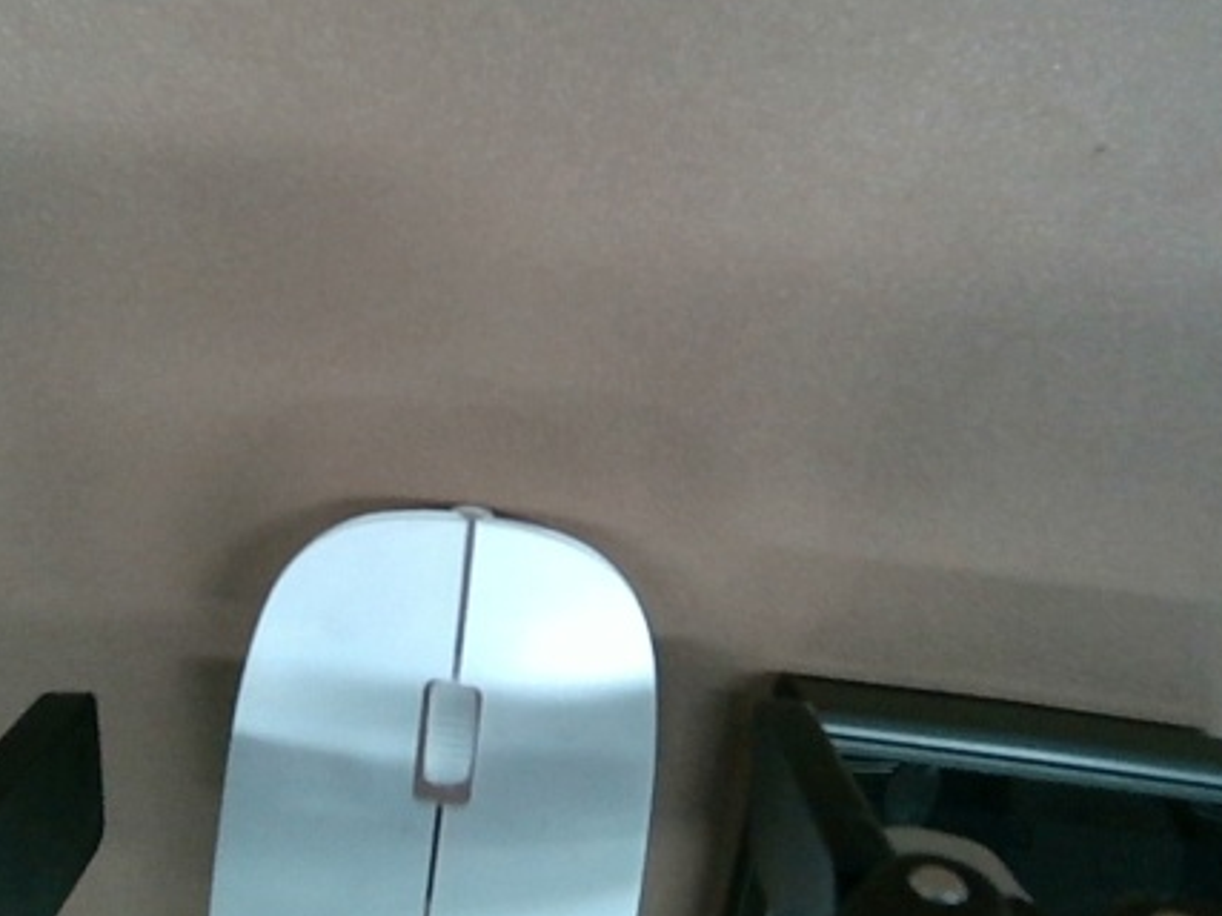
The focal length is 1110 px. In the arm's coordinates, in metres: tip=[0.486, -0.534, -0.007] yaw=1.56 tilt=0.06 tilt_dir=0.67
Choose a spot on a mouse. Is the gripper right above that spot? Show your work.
Mouse: pixel (430, 768)
Spot straight below the gripper: (426, 766)
Error right in the image ≈ 0.001 m
Error up in the image ≈ 0.010 m
Image right, in the arm's axes = (cos(yaw), sin(yaw)) = (cos(1.56), sin(1.56)) = (0.011, 1.000)
Image up, in the arm's axes = (-sin(yaw), cos(yaw)) = (-1.000, 0.011)
Move = error right · image right + error up · image up = 0.001 · (0.011, 1.000) + 0.010 · (-1.000, 0.011) = (-0.010, 0.001) m
New position = tip + move = (0.486, -0.534) + (-0.010, 0.001) = (0.476, -0.533) m
Distance to move = √((-0.010)² + 0.001²) = 0.010 m
Lined up (within 0.02 m)? 0.010 < 0.02, so yes
